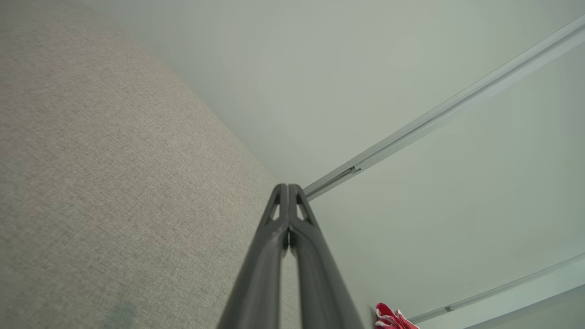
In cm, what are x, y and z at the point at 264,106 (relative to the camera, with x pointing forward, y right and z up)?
(69.3, -8.2, 16.4)

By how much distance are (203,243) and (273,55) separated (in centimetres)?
55.4

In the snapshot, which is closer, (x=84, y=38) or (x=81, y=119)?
(x=81, y=119)

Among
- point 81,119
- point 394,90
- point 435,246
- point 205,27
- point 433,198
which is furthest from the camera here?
point 435,246

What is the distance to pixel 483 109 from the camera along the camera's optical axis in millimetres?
672

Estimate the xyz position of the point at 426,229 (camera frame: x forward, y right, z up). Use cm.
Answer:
(88.9, 53.8, -27.4)

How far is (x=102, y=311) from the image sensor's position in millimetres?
130

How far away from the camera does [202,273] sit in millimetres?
193

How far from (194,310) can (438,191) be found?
88.0 cm

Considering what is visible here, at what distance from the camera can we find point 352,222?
0.907m

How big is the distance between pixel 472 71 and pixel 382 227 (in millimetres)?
615

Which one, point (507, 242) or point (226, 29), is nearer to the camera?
point (226, 29)

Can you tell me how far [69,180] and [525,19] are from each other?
0.943 meters

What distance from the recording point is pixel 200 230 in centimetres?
21.7

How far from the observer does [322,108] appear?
2.265ft

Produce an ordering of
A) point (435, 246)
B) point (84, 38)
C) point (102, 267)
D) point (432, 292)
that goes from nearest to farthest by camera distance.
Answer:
point (102, 267) → point (84, 38) → point (435, 246) → point (432, 292)

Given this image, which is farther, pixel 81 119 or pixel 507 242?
pixel 507 242

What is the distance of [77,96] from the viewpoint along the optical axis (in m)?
0.190

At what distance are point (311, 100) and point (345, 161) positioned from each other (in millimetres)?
242

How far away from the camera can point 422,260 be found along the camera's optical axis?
96.5cm

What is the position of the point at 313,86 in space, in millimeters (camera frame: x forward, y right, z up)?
(660, 64, 216)

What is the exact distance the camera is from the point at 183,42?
616 millimetres

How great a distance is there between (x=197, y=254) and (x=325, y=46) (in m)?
0.594
